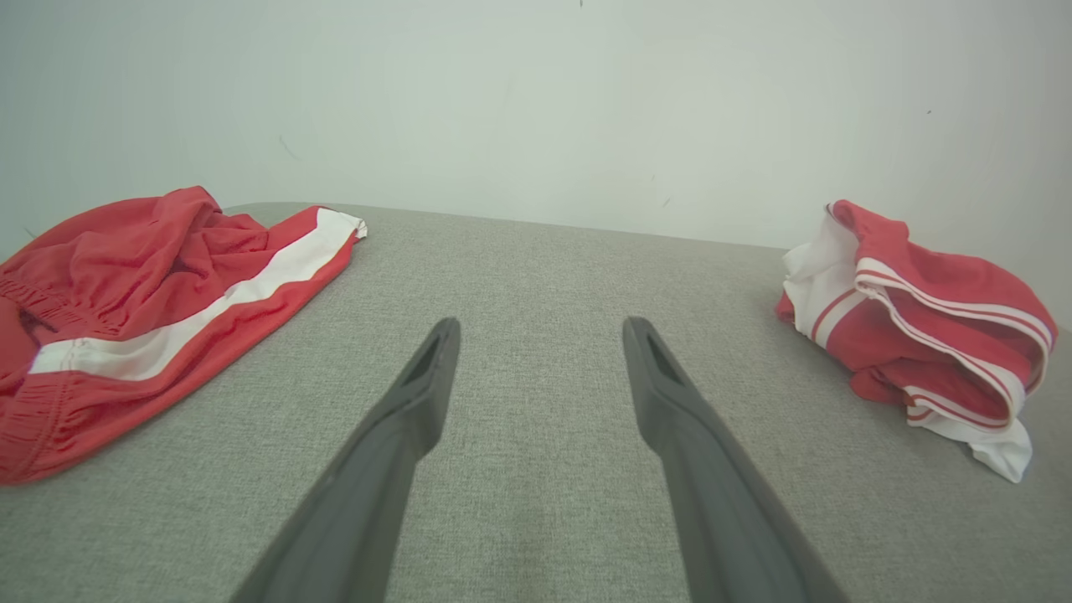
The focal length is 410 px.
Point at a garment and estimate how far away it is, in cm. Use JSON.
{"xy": [935, 325], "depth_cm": 23.6}
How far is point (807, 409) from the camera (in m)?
0.258
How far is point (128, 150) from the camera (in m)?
0.593
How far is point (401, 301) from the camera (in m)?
0.299
